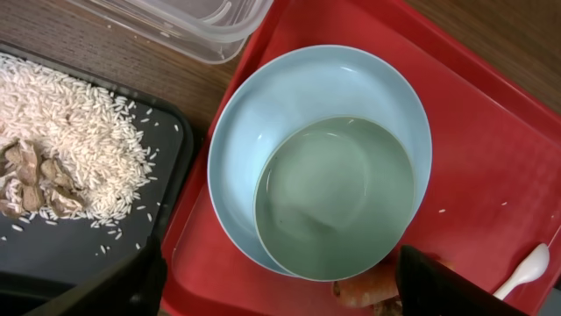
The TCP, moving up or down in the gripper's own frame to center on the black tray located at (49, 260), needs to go 8.7 centimeters down.
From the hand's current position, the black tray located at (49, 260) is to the left.
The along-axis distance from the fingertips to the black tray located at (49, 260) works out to 8.3 centimeters.
